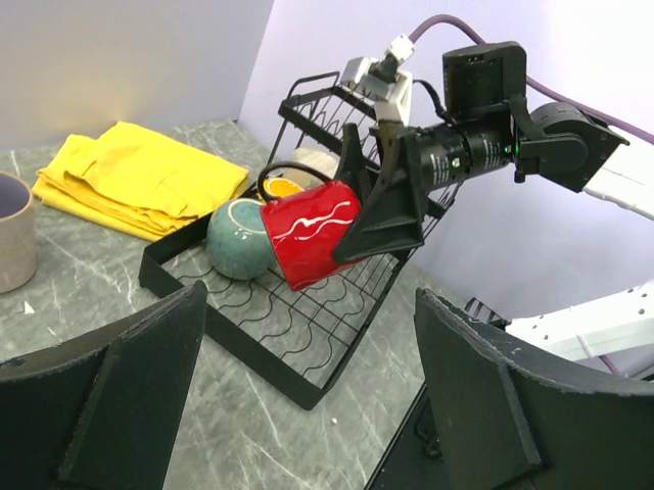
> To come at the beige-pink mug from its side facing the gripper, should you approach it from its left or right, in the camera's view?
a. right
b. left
a
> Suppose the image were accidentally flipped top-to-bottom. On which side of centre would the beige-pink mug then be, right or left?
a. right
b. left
b
